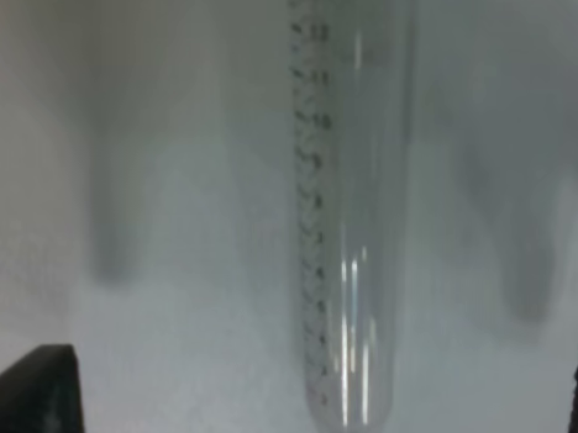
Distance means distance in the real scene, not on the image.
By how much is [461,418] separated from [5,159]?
9.9cm

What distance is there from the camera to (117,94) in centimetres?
12.5

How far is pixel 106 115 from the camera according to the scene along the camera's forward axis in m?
0.126

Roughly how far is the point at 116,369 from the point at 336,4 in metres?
0.081

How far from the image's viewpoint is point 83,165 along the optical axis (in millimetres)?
130

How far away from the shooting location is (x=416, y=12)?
0.385 feet

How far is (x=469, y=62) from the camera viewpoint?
121 mm

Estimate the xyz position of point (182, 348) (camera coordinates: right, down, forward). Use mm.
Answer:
(-21, 25, 144)

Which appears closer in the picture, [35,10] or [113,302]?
[35,10]

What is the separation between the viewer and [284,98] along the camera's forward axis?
0.124m

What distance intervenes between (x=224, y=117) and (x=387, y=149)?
0.028 metres

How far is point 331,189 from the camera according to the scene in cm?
12.9

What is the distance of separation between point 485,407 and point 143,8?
0.322 feet

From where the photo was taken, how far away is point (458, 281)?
0.136 metres

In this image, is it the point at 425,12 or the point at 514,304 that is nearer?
the point at 425,12

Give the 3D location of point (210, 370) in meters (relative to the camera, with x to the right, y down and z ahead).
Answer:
(-0.015, 0.030, 0.146)

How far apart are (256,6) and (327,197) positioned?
0.034 meters

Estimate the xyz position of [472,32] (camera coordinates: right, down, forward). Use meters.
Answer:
(0.029, -0.029, 0.119)

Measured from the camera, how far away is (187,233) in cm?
13.4

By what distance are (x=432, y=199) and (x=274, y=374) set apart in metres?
0.047
